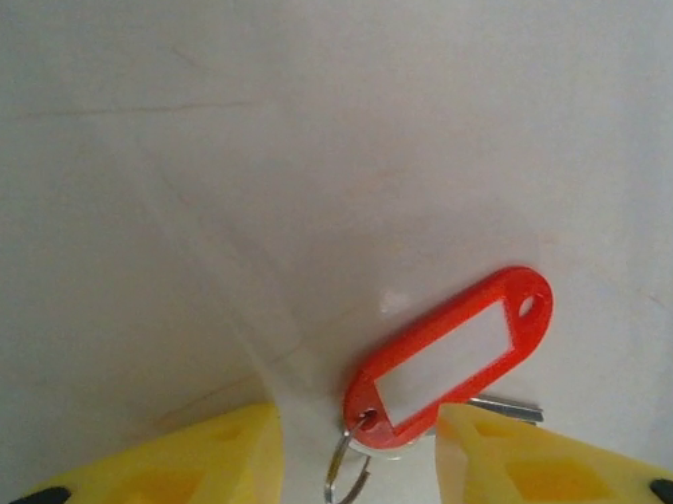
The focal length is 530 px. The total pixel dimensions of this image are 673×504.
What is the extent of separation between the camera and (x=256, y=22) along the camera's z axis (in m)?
0.066

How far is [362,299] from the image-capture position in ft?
0.295

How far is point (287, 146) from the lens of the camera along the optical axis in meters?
0.074

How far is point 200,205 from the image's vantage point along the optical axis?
0.238ft

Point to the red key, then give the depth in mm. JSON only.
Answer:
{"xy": [451, 353], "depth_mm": 103}

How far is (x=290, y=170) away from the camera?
0.248 feet

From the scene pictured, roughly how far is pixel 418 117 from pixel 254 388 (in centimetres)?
5.1

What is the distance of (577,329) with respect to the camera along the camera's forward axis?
117 millimetres

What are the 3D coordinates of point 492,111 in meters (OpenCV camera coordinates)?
(0.026, -0.023, 0.085)

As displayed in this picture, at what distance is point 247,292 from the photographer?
0.265 ft

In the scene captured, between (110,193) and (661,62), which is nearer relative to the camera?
(110,193)

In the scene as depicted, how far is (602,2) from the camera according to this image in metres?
0.085

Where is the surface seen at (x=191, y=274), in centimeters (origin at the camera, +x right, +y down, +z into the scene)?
(-2.1, 0.3, 7.6)

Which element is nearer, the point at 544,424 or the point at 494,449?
the point at 494,449

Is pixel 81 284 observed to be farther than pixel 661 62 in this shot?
No

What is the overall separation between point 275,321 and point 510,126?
0.051m

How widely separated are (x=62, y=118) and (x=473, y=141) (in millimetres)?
60

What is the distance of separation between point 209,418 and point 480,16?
76 millimetres
